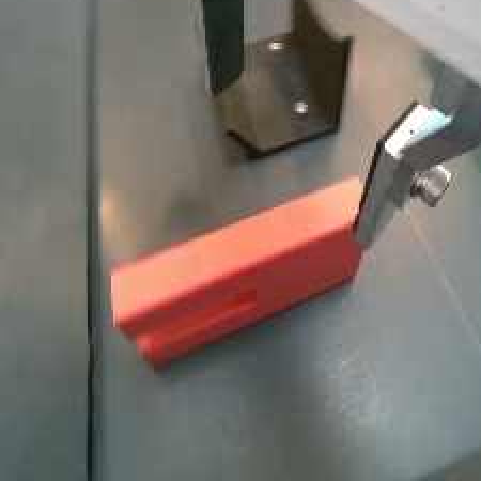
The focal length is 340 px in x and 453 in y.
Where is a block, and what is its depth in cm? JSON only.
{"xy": [180, 300], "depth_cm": 17.9}
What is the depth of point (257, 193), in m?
0.284
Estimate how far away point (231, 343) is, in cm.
22.9
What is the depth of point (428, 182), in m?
0.110
